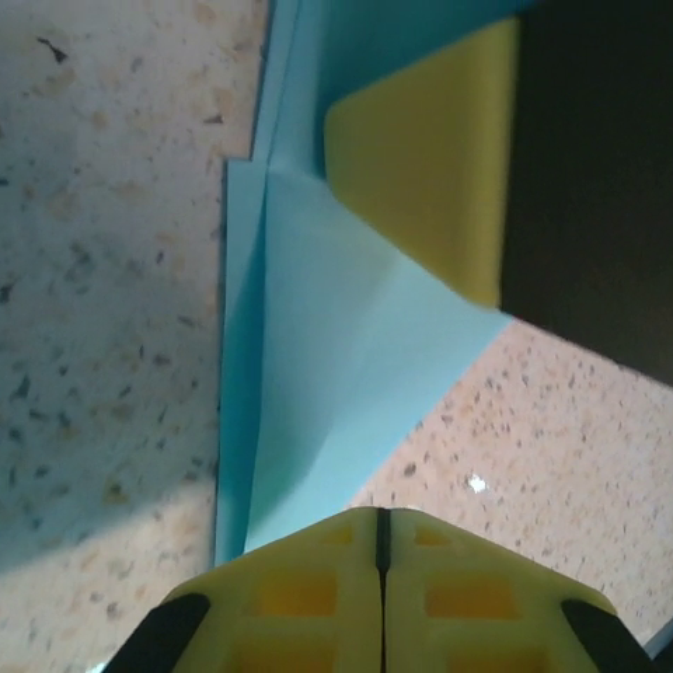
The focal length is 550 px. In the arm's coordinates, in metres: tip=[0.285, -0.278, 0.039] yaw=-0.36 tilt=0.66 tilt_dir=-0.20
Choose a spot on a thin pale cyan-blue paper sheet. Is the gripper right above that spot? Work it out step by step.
Thin pale cyan-blue paper sheet: at (347, 342)
Going straight down, the gripper lands at: (304, 461)
Gap right in the picture ≈ 0.011 m
Gap up in the picture ≈ 0.024 m
Picture right, in the arm's axes = (cos(yaw), sin(yaw)) = (cos(-0.36), sin(-0.36)) = (0.936, -0.352)
Picture up, in the arm's axes = (-sin(yaw), cos(yaw)) = (0.352, 0.936)
Move = gap right · picture right + gap up · picture up = 0.011 · (0.936, -0.352) + 0.024 · (0.352, 0.936) = (0.019, 0.019) m
Target = tip + move = (0.285, -0.278) + (0.019, 0.019) = (0.304, -0.259) m
Distance to move = √(0.019² + 0.019²) = 0.027 m
Lined up (within 0.02 m)? 0.027 ≥ 0.02, so no
